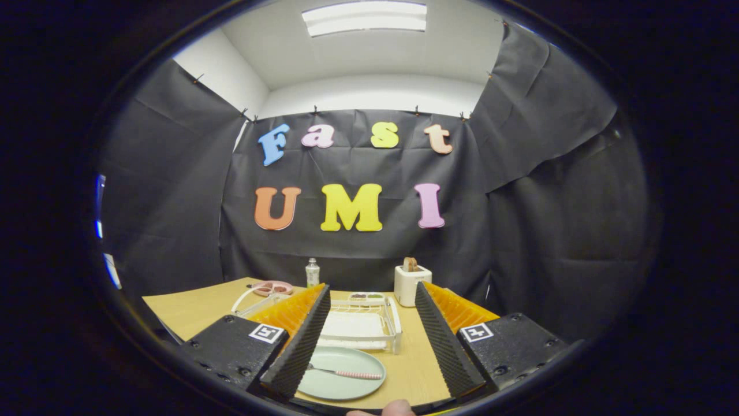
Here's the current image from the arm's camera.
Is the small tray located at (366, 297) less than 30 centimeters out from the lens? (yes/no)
No.
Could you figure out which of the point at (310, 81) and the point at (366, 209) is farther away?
The point at (310, 81).
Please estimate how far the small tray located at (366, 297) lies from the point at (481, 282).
About 77.7 centimeters.
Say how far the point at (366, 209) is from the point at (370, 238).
About 18.8 centimeters.
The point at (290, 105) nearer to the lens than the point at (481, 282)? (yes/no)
No.
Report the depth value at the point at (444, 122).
About 123.4 centimeters.
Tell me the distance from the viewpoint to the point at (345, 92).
About 142.8 centimeters.
